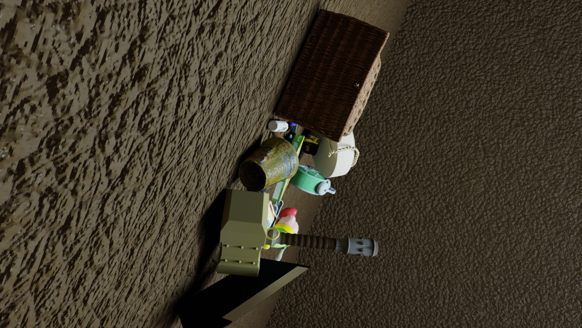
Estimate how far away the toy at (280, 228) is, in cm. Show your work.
Edges: (293, 207), (267, 249)
Physical size ≈ 13.8 cm
Size in the image = √((293 - 267)² + (249 - 207)²) = 49 px
Focal length ≈ 420 px
Distance from the camera = focal length × physical size / size in the image = 420 × 13.8 / 49 = 118.3 cm
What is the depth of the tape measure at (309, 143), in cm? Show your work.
Edges: (312, 135), (308, 153)
Physical size ≈ 6.0 cm
Size in the image = √((312 - 308)² + (153 - 135)²) = 18 px
Distance from the camera = focal length × physical size / size in the image = 420 × 6.0 / 18 = 140.0 cm
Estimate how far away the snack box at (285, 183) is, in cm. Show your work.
Edges: (302, 135), (277, 203)
Physical size ≈ 18.7 cm
Size in the image = √((302 - 277)² + (203 - 135)²) = 72 px
Distance from the camera = focal length × physical size / size in the image = 420 × 18.7 / 72 = 109.1 cm
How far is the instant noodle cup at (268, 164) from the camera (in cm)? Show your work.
Edges: (238, 177), (296, 152)
Physical size ≈ 13.0 cm
Size in the image = √((296 - 238)² + (177 - 152)²) = 63 px
Distance from the camera = focal length × physical size / size in the image = 420 × 13.0 / 63 = 86.7 cm
